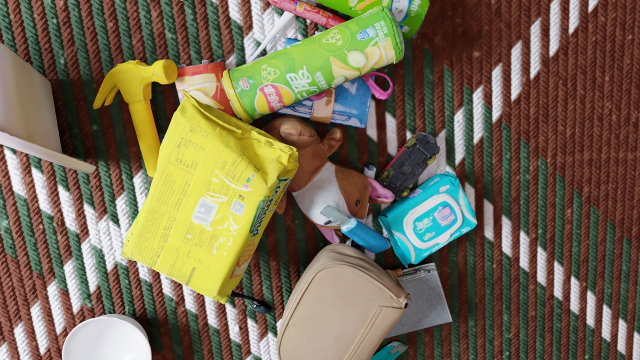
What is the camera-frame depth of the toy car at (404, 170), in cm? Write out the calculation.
Edges: (433, 137), (389, 190)
Actual size across the line of sight ≈ 10.1 cm
Apparent size = √((433 - 389)² + (190 - 137)²) = 69 px
Focal length ≈ 460 px
Distance = focal length · actual size / apparent size = 460 · 10.1 / 69 = 67.3 cm
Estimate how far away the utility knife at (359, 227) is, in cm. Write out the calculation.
Edges: (322, 209), (386, 250)
Actual size across the line of sight ≈ 10.1 cm
Apparent size = √((386 - 322)² + (250 - 209)²) = 76 px
Distance = focal length · actual size / apparent size = 460 · 10.1 / 76 = 61.1 cm
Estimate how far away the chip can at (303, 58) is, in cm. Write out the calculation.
Edges: (228, 100), (400, 27)
Actual size across the line of sight ≈ 23.0 cm
Apparent size = √((400 - 228)² + (100 - 27)²) = 187 px
Distance = focal length · actual size / apparent size = 460 · 23.0 / 187 = 56.6 cm
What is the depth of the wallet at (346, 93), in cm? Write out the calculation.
Edges: (277, 111), (365, 127)
Actual size across the line of sight ≈ 12.4 cm
Apparent size = √((365 - 277)² + (127 - 111)²) = 89 px
Distance = focal length · actual size / apparent size = 460 · 12.4 / 89 = 64.1 cm
